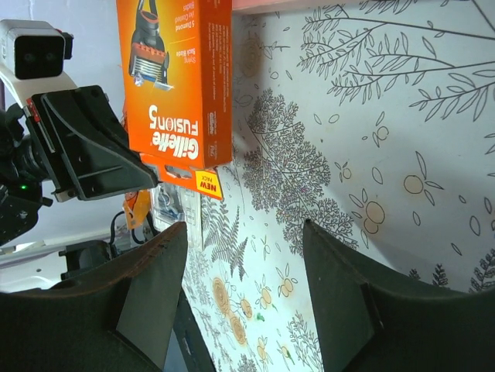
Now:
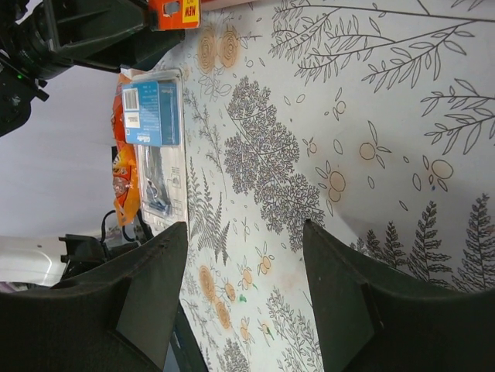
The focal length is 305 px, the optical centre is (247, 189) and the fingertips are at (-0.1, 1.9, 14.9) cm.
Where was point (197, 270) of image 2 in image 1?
[210, 281]
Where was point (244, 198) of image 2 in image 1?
[265, 215]
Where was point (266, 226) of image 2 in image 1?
[289, 248]
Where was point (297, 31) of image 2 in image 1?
[332, 45]
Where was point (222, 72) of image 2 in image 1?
[242, 81]
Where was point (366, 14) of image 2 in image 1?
[418, 32]
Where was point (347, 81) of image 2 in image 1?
[392, 105]
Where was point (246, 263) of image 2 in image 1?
[265, 283]
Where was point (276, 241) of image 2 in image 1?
[300, 265]
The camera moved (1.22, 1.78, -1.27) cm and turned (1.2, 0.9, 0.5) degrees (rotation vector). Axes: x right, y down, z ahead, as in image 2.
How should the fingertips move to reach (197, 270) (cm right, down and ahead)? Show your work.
Same point in image 1: (210, 281)
Lens distortion: small
Corrected for the turn = (210, 281) rotated by (-1.2, -0.9, -0.5) degrees = (206, 289)
Disparity in y = 289 - 270 = 19 px
Pixels from centre = 289 - 189 = 100 px
Depth = (focal length * move down - pixels from centre * move ahead) / disparity = (305 * 1.78 - 100 * (-1.27)) / 19 = (542.9 - (-127)) / 19 = 669.9 / 19 = 35.3 cm
Right of the camera = (x - centre x) * depth / focal length = (197 - 247) * 35.3 / 305 = -5.8 cm
Down from the camera = (y - centre y) * depth / focal length = (270 - 189) * 35.3 / 305 = 9.4 cm
From the fingertips = (right, down, depth) - fingertips = (-5.8, 9.4, 35.3) - (-0.1, 1.9, 14.9) = (-5.7, 7.5, 20.4) cm
Would the fingertips close on that exact spot? no
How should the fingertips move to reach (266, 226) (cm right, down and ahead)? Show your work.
Same point in image 1: (289, 248)
Lens distortion: small
Corrected for the turn = (289, 248) rotated by (-1.2, -0.9, -0.5) degrees = (285, 254)
Disparity in y = 254 - 226 = 28 px
Pixels from centre = 254 - 189 = 65 px
Depth = (focal length * move down - pixels from centre * move ahead) / disparity = (305 * 1.78 - 65 * (-1.27)) / 28 = (542.9 - (-82.55)) / 28 = 625.45 / 28 = 22.3 cm
Right of the camera = (x - centre x) * depth / focal length = (266 - 247) * 22.3 / 305 = 1.4 cm
Down from the camera = (y - centre y) * depth / focal length = (226 - 189) * 22.3 / 305 = 2.7 cm
From the fingertips = (right, down, depth) - fingertips = (1.4, 2.7, 22.3) - (-0.1, 1.9, 14.9) = (1.5, 0.8, 7.4) cm
Would the fingertips close on that exact spot? no
